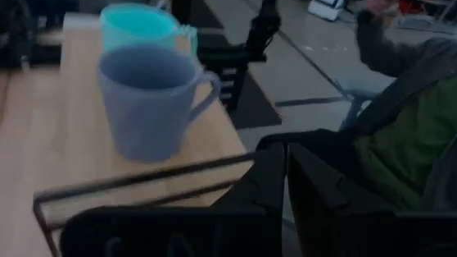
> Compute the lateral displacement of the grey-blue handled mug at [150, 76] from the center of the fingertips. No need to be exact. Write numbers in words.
Left: thirteen centimetres
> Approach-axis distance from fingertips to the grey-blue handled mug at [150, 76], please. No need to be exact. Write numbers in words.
Eighteen centimetres
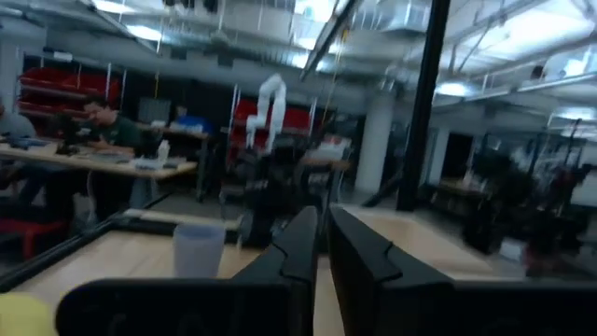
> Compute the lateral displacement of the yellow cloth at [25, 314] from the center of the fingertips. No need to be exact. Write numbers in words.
Left: twenty-nine centimetres
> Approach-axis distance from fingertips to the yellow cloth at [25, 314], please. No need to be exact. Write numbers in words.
Fourteen centimetres
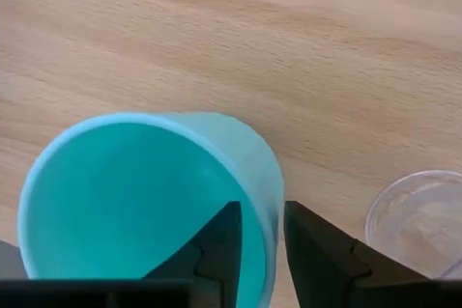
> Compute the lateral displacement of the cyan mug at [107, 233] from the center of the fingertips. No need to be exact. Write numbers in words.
Left: seven centimetres
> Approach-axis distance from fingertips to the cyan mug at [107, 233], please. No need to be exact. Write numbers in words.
Two centimetres
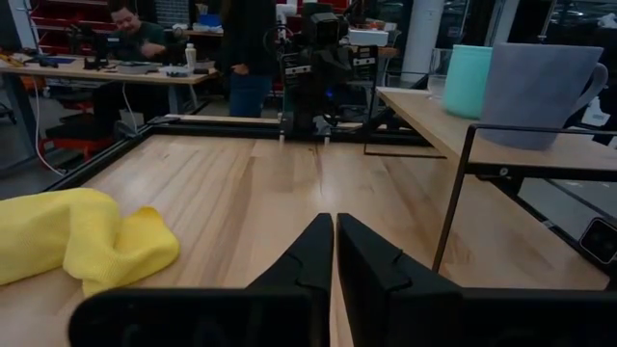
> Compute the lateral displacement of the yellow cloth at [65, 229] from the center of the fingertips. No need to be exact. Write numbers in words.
Left: twenty-seven centimetres
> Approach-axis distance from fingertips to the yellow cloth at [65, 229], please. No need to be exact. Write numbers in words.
Nineteen centimetres
